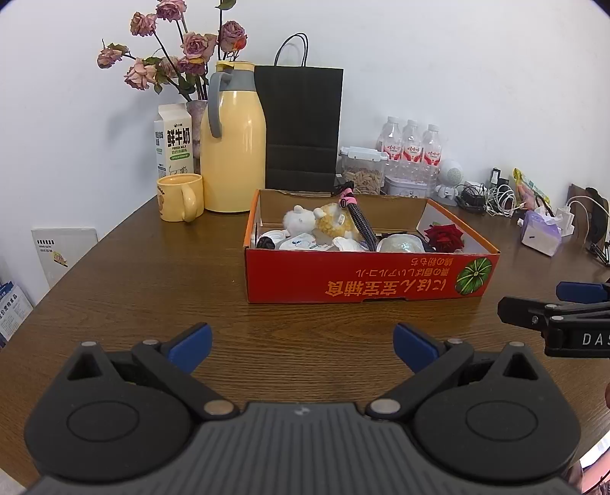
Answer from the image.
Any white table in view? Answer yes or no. no
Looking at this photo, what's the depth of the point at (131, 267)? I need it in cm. Around 36.9 cm.
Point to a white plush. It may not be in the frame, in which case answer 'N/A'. (299, 220)
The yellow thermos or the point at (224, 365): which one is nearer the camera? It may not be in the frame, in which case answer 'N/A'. The closer one is the point at (224, 365).
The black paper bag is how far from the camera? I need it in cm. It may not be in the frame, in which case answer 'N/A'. Roughly 63.1 cm from the viewpoint.
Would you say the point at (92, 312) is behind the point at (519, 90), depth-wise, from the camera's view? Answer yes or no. no
